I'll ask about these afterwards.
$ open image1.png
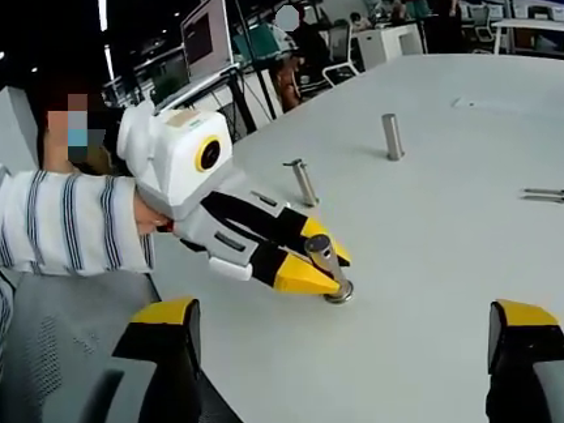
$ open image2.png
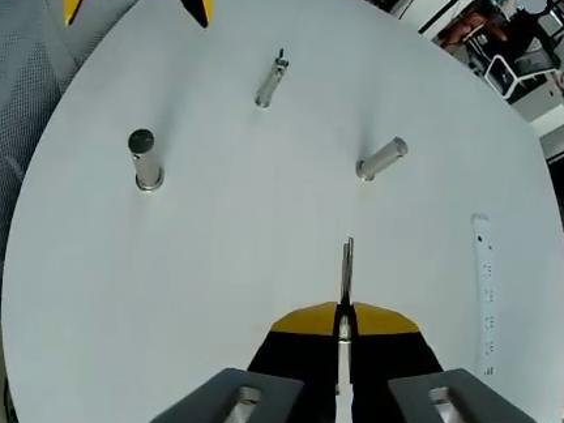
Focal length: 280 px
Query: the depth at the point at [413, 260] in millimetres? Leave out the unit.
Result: 299
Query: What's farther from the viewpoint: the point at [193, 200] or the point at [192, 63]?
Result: point at [192, 63]
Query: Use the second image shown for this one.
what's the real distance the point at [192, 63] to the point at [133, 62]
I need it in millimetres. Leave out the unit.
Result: 73
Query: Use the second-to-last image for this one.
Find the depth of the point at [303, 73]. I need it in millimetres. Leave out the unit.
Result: 2204
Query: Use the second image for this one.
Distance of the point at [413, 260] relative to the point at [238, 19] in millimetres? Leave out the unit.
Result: 395
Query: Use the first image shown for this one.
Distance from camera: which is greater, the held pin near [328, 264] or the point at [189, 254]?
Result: point at [189, 254]
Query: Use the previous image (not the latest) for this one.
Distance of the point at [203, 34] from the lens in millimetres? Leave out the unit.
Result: 736
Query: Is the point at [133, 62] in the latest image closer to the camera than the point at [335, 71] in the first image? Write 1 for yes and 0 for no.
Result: 1
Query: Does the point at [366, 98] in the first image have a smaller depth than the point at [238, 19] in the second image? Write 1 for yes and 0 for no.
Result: 0
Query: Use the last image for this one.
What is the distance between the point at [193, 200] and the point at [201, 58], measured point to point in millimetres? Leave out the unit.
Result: 172
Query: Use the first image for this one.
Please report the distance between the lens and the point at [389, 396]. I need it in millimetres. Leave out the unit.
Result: 145
